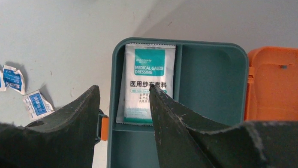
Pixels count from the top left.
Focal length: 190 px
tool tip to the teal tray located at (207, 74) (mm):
134
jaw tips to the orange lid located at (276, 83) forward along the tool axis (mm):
69
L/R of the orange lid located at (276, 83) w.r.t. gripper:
right
